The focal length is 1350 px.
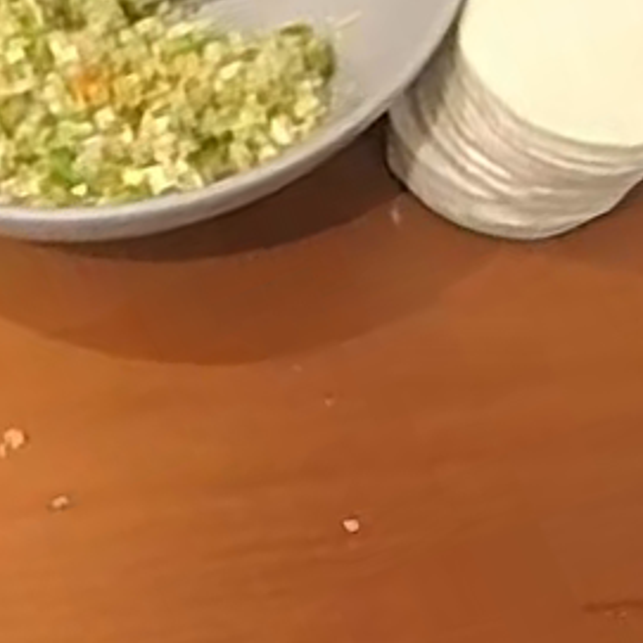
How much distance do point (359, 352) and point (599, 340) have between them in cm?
6.0

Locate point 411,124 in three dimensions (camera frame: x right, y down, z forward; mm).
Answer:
(22, -50, 352)

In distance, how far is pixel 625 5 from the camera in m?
0.337

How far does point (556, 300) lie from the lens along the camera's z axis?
35.5cm

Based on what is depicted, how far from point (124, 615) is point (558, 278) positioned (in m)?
0.141

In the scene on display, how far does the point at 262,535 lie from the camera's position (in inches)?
12.49

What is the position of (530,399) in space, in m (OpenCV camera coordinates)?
(0.051, 0.020, 0.343)

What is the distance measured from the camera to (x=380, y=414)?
1.100ft

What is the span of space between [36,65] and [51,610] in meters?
0.131

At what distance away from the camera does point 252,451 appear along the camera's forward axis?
326 mm

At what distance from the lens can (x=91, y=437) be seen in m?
0.322

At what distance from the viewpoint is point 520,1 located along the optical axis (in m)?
0.332

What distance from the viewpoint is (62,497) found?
1.035ft

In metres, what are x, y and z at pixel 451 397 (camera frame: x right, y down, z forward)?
(0.032, 0.019, 0.341)

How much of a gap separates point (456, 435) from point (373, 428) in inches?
0.80

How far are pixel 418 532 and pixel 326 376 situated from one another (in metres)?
0.045

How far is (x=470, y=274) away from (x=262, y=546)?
0.303 ft

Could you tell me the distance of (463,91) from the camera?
333 millimetres
